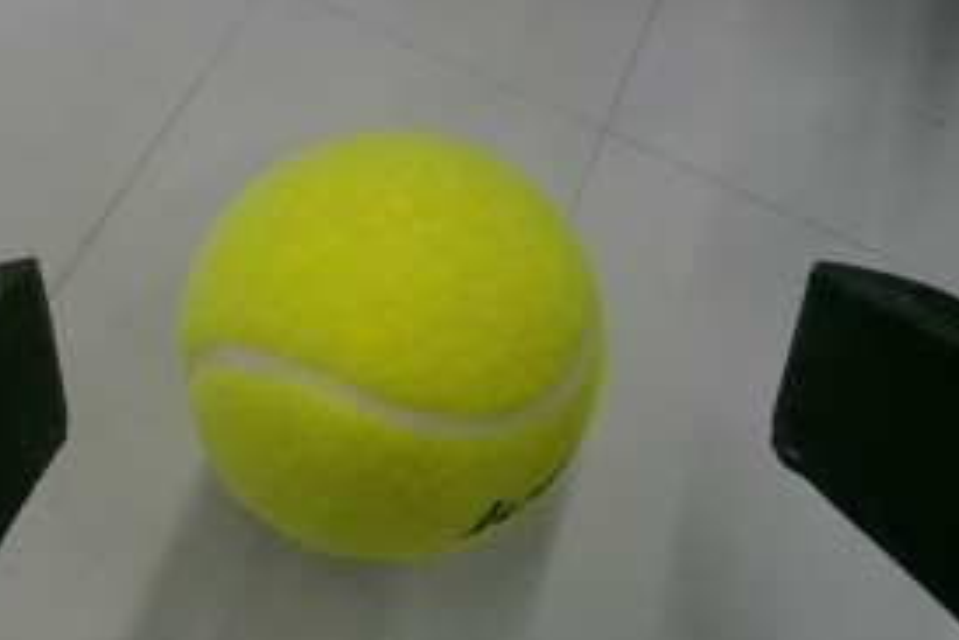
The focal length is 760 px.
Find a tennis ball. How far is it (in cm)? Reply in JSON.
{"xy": [393, 313], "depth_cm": 9.2}
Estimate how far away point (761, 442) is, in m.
0.161
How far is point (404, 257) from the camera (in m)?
0.094
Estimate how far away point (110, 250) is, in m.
0.160
